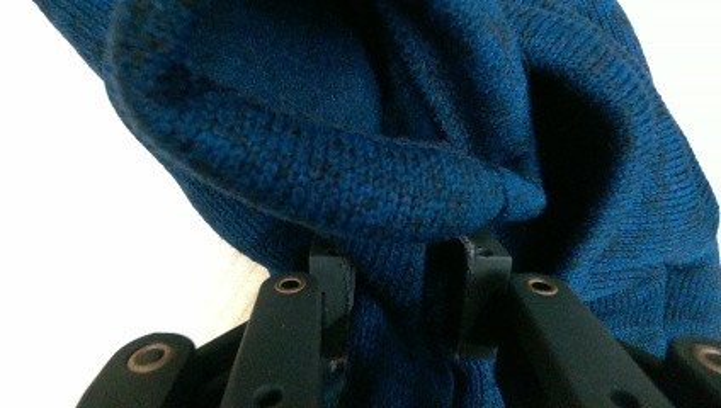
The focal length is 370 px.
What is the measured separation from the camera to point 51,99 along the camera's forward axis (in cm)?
10.7

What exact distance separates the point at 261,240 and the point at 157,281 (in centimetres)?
4.5

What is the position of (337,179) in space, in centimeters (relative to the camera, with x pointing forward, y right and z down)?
(6.1, -0.4, -0.4)

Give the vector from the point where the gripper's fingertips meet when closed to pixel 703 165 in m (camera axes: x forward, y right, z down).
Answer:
(0.046, 0.140, -0.024)

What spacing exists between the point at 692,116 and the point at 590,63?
130 mm

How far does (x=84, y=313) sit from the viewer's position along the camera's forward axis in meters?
0.105

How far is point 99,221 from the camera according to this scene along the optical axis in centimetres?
10.7

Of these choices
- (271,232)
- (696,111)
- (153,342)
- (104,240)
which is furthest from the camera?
(696,111)

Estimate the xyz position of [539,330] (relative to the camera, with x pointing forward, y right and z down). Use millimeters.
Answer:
(57, 28, 20)

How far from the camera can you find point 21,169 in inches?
4.10

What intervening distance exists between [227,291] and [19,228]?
0.059 meters

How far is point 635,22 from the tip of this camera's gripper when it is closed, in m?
0.143

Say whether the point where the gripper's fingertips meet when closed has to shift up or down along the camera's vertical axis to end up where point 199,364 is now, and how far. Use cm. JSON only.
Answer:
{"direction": "down", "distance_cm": 1.8}

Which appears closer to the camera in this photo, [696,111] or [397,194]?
[397,194]

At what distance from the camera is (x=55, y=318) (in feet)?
0.339

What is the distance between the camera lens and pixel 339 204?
0.203 ft

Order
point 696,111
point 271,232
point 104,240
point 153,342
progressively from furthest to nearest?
1. point 696,111
2. point 104,240
3. point 271,232
4. point 153,342

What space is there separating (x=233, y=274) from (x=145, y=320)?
0.028 metres

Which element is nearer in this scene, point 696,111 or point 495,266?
point 495,266

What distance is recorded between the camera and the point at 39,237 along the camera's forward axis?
0.341 feet

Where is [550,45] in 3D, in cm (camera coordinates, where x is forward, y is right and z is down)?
(7.5, 3.9, -3.3)

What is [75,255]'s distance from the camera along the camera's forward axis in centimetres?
10.5

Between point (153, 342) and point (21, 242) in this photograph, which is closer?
point (153, 342)

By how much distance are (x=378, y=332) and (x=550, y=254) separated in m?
0.046

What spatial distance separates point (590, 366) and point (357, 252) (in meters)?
0.045

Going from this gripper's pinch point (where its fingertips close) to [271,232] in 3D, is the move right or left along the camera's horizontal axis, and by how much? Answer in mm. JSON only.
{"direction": "left", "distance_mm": 31}

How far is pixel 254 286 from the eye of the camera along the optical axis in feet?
0.377
